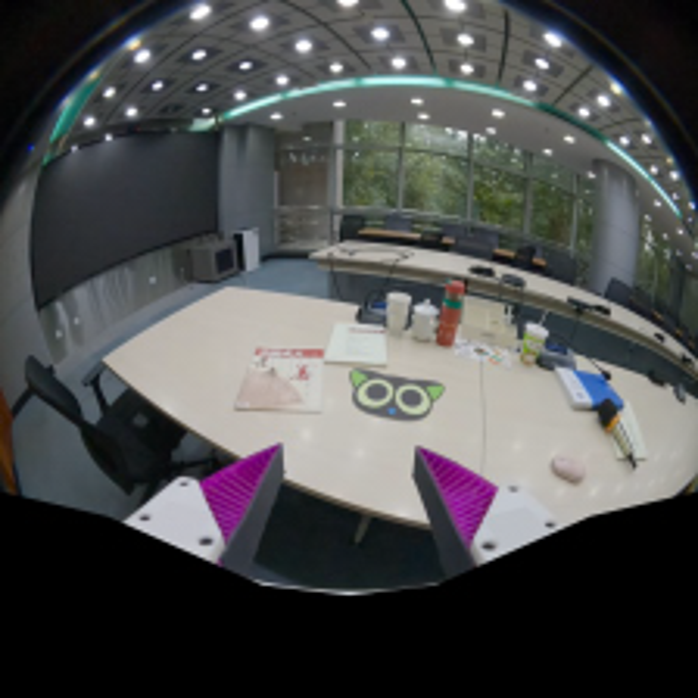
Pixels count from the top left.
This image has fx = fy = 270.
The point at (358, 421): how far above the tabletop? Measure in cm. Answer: approximately 0 cm
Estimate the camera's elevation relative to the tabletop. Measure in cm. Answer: approximately 45 cm
